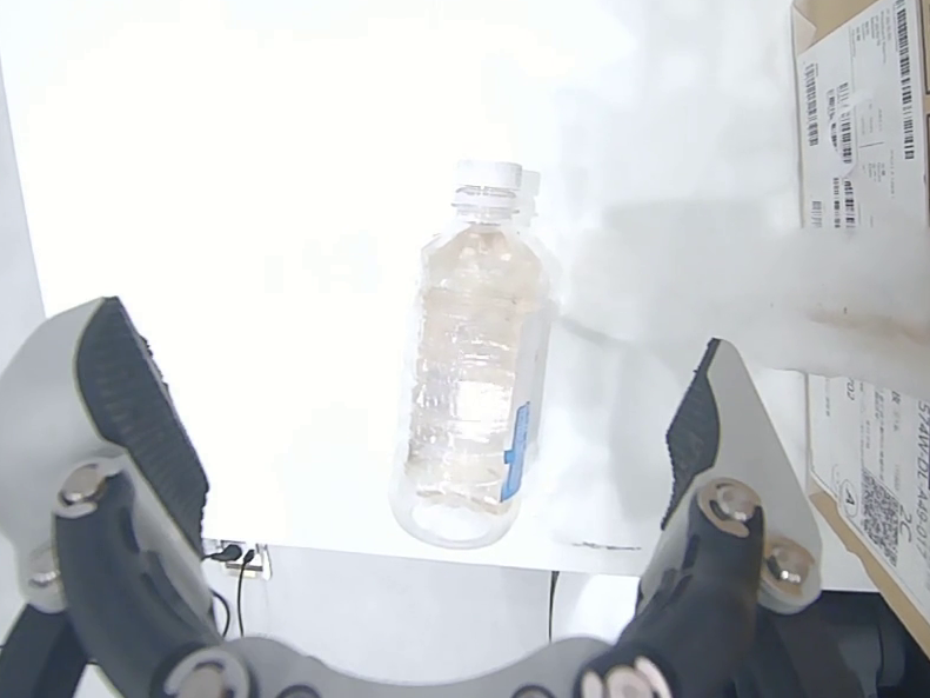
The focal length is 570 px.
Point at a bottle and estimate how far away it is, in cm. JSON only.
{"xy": [482, 305], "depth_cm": 26.4}
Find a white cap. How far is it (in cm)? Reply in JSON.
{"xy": [482, 184], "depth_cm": 24.5}
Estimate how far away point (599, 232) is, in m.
0.281
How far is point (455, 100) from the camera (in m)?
0.286
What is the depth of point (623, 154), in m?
0.271
